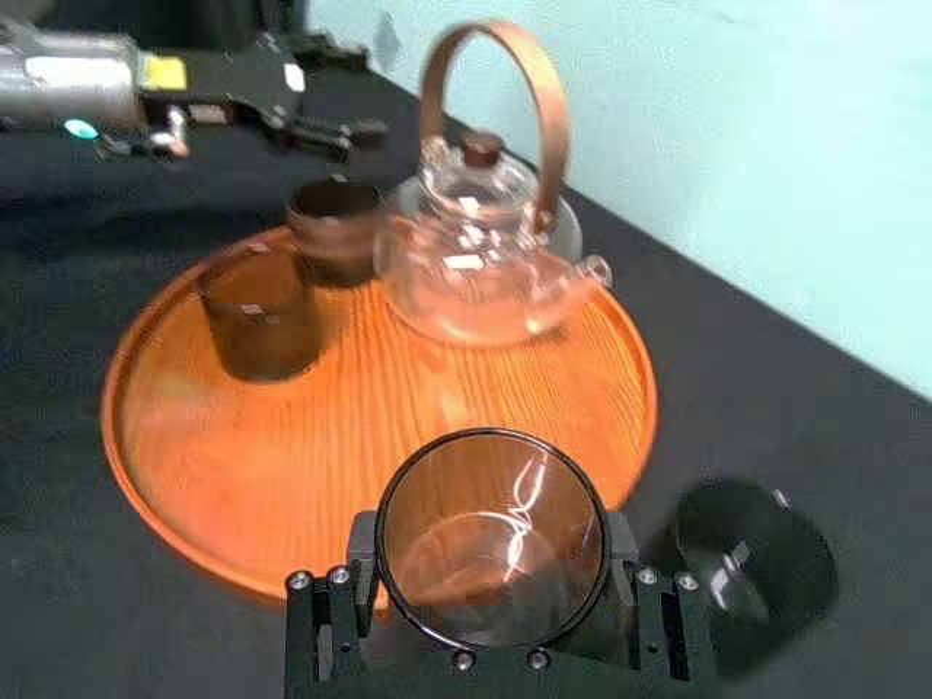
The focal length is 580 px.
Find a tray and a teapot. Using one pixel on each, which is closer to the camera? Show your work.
Tray: at (251, 476), depth ≈ 30.2 cm
Teapot: at (481, 268), depth ≈ 35.1 cm
Comparison: 30.2 < 35.1
Closer: tray
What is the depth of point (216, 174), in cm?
57.0
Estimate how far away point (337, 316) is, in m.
0.407
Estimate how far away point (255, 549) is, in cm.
27.2
